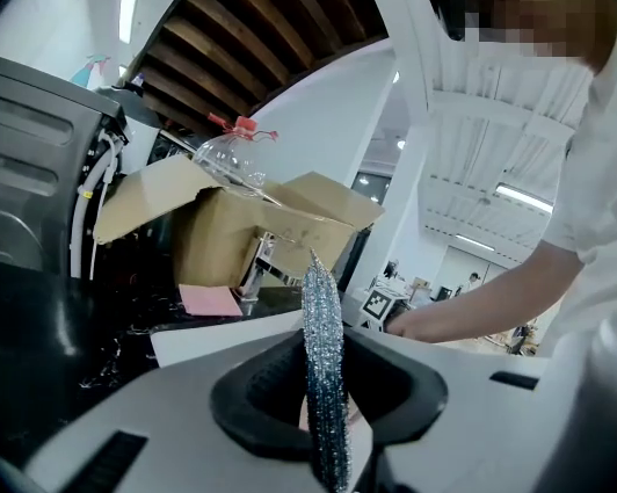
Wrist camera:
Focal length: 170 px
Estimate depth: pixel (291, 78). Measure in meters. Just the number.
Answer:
1.27
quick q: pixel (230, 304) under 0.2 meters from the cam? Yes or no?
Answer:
no
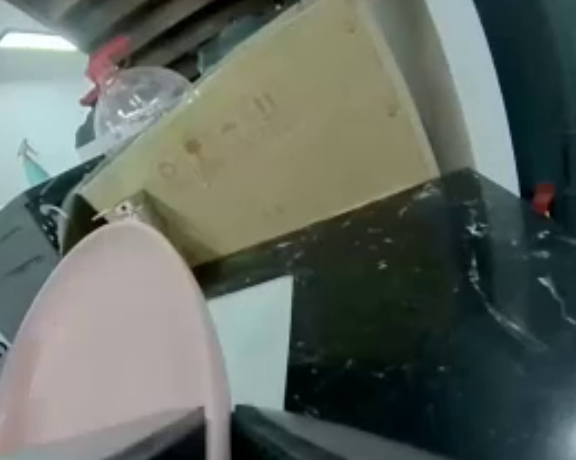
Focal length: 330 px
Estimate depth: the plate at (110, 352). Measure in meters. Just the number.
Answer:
0.16
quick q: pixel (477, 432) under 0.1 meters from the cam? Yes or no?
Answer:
no
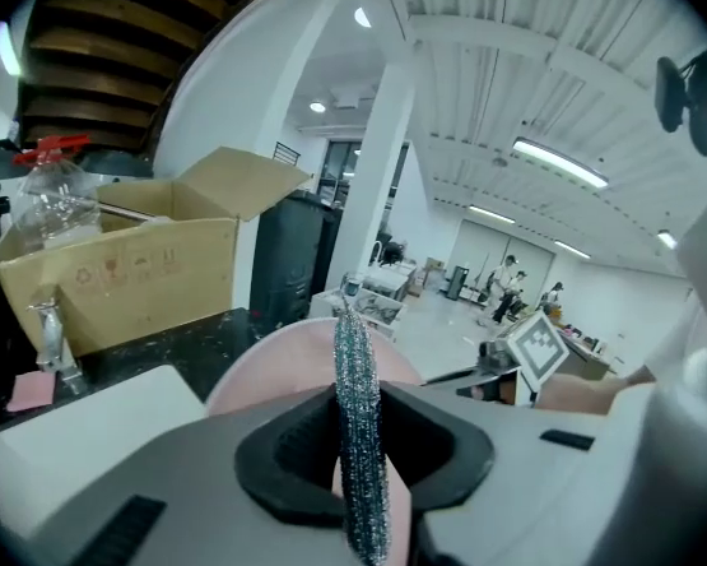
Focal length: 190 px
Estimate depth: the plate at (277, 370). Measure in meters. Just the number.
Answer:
0.12
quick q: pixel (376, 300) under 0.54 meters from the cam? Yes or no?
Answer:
no
